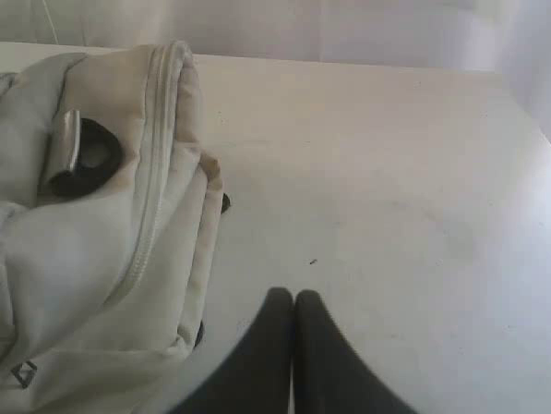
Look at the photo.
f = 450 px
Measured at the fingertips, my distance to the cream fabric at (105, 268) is 0.149m.
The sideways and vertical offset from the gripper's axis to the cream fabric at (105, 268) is 0.095m left and 0.042m down.
